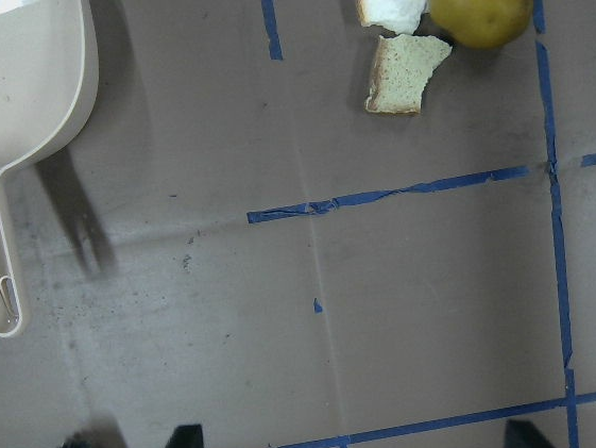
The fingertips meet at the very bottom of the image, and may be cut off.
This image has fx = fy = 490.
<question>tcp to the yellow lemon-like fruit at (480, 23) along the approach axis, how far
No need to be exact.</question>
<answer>approximately 26 cm</answer>
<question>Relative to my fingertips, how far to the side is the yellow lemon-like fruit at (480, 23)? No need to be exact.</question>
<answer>right 12 cm</answer>
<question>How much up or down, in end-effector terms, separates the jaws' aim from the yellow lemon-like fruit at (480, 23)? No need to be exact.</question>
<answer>up 22 cm</answer>
